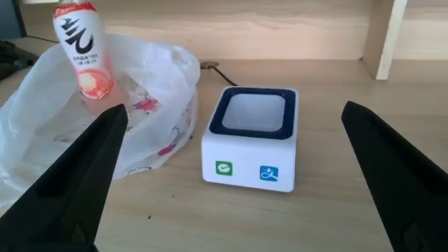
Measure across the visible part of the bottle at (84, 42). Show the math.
True size ≈ 6.1 cm
Edges: (64, 50), (105, 35)
Size in the image = √((105 − 64)² + (50 − 35)²) = 44 px
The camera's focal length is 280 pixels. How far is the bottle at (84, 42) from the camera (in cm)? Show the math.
Distance from the camera = focal length × true size ÷ size in the image = 280 × 6.1 ÷ 44 = 38.8 cm
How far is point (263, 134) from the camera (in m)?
0.290
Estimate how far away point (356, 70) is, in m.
0.543
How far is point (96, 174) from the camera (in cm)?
8.8
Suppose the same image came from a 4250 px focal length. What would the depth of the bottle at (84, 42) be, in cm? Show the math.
Distance from the camera = focal length × true size ÷ size in the image = 4250 × 6.1 ÷ 44 = 589.2 cm
